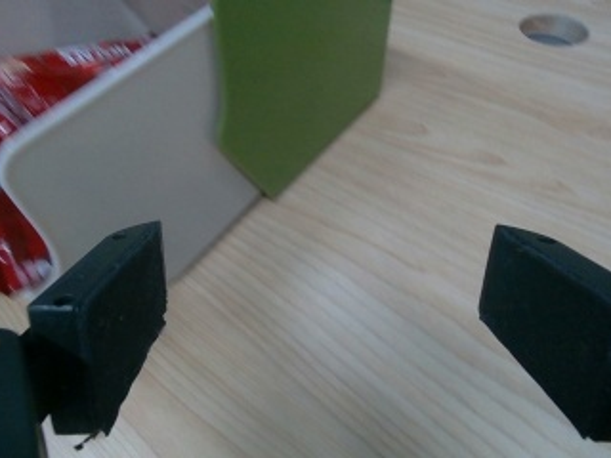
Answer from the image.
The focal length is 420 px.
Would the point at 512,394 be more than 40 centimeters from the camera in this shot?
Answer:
Nope
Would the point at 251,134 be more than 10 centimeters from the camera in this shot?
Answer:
Yep
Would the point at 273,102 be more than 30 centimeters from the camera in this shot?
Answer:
Nope
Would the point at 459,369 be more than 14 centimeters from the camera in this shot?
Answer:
Yep
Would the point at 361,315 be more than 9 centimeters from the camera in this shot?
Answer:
Yep
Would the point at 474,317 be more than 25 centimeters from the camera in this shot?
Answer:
Nope
